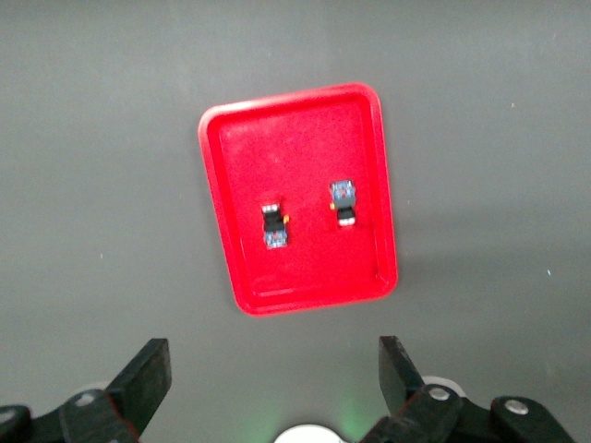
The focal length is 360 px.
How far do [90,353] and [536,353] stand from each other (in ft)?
2.61

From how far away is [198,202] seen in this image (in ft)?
1.86

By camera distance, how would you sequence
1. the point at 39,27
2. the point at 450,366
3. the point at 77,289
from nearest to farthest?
the point at 39,27, the point at 77,289, the point at 450,366

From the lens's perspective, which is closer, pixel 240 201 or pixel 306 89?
pixel 306 89

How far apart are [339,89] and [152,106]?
27.8 cm

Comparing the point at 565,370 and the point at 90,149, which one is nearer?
the point at 90,149

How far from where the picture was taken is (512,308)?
61.5 cm

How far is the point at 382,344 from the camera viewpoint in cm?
14.4

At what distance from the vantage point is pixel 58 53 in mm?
515

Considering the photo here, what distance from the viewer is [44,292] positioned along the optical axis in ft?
1.98

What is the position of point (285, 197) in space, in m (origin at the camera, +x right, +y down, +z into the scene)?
(-0.020, -0.043, 0.567)

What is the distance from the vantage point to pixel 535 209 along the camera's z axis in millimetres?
573

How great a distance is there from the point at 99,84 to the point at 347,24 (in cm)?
37.4

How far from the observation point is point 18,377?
0.64 meters

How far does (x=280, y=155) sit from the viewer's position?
551 mm

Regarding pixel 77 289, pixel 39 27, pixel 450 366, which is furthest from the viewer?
pixel 450 366

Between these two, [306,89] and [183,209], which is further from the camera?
[183,209]

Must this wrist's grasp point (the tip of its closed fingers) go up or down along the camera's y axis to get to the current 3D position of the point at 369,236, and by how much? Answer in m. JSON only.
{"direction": "up", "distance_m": 0.044}

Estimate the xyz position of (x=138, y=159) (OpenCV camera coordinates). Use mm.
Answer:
(-248, -103, 551)

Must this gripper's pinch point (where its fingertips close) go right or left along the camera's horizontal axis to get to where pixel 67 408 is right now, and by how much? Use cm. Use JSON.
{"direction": "left", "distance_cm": 5.7}

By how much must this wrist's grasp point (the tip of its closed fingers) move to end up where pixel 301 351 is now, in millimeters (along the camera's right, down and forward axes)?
(16, 160, 469)

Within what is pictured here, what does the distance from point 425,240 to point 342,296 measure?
16.4 centimetres

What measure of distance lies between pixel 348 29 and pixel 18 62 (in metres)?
0.48

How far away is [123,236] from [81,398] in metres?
0.53

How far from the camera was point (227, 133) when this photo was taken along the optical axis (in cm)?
54.3

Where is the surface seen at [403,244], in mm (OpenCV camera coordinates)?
(171, 31, 586)

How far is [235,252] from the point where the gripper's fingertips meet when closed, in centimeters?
41.9
